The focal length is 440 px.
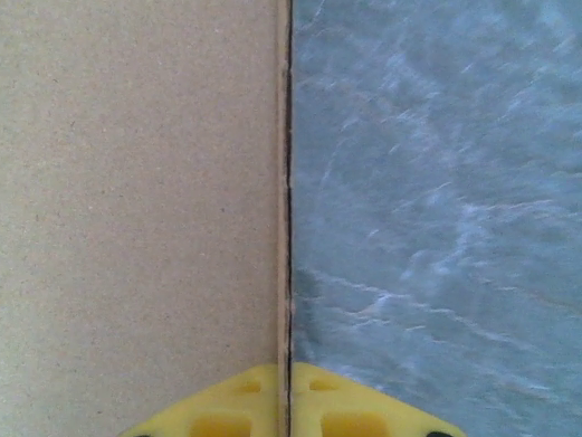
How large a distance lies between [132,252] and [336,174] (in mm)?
73

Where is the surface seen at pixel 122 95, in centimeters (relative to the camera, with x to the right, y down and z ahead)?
(-5.5, -4.0, 14.1)

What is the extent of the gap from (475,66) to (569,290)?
0.292ft

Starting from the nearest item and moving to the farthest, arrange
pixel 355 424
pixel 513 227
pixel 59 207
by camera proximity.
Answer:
pixel 355 424 < pixel 59 207 < pixel 513 227

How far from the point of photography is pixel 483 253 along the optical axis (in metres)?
0.157

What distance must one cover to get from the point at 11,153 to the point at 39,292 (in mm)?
45

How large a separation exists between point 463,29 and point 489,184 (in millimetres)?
56

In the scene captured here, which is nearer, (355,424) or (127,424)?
(355,424)

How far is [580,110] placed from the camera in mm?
162

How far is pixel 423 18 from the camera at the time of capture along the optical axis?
0.507 ft

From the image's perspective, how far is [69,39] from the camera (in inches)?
5.50

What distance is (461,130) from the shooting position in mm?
156

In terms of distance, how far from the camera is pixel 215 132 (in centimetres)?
14.4

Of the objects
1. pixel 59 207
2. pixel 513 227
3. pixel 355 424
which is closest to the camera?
pixel 355 424

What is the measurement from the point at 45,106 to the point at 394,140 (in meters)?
0.117

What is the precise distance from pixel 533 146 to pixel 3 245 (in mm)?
185

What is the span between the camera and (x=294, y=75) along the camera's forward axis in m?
0.148

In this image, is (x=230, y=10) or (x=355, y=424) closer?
(x=355, y=424)

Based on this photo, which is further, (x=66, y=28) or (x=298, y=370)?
(x=66, y=28)

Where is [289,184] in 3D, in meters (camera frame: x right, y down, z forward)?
(0.000, -0.011, 0.145)

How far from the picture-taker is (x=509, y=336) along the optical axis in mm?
159

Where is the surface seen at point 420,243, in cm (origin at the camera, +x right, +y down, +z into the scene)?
(4.6, 0.9, 15.4)

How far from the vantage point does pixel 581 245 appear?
16.2 cm
